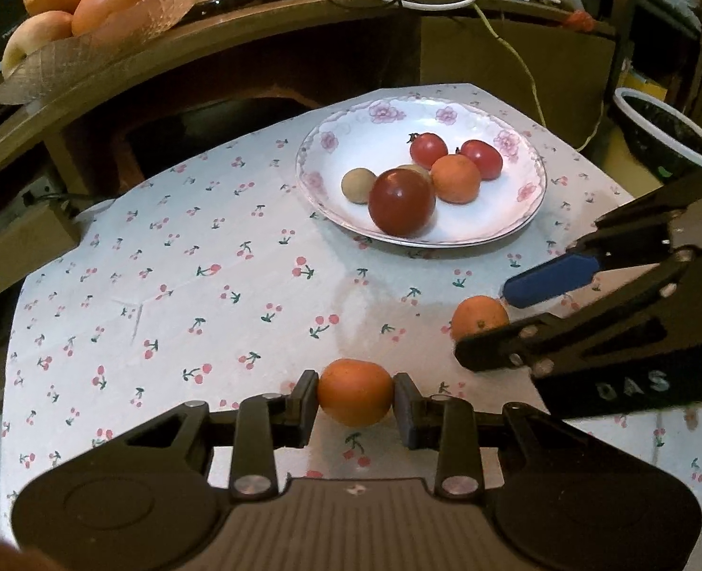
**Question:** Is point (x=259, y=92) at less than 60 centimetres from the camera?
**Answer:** Yes

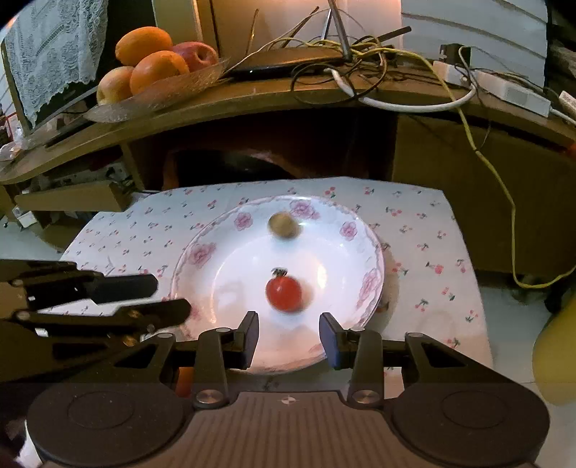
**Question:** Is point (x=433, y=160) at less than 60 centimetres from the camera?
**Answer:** Yes

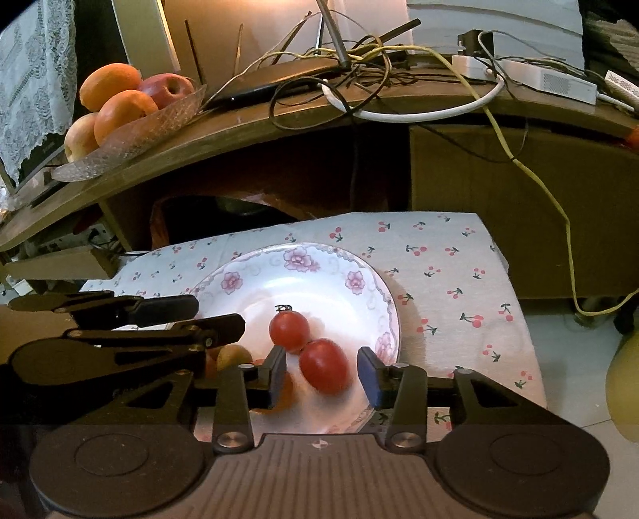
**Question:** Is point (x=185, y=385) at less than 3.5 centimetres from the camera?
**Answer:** No

